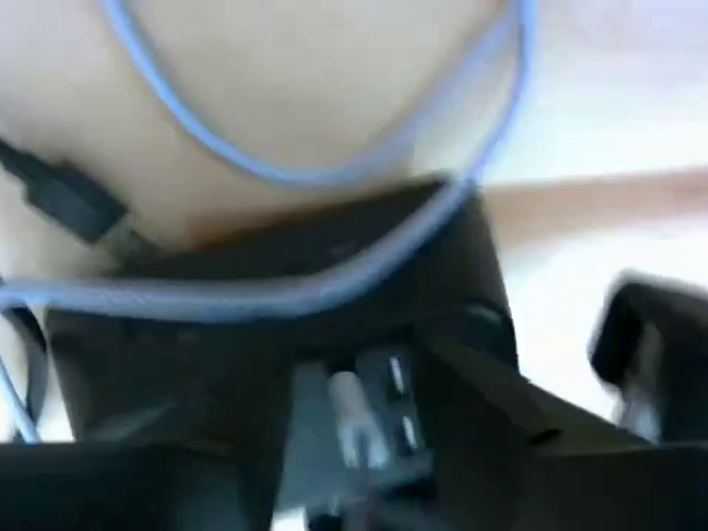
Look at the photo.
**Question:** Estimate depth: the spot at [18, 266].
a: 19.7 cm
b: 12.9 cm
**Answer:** b

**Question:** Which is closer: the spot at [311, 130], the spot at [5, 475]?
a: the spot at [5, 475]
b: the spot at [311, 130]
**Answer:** a

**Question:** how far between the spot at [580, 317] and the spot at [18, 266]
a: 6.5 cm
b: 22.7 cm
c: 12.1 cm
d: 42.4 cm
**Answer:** b

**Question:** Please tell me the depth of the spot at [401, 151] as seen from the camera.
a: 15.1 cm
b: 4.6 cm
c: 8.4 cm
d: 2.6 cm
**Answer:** a

